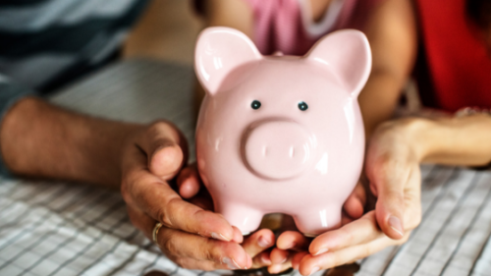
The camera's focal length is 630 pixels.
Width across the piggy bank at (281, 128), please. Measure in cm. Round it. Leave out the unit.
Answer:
12
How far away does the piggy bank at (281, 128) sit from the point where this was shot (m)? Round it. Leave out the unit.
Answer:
0.38
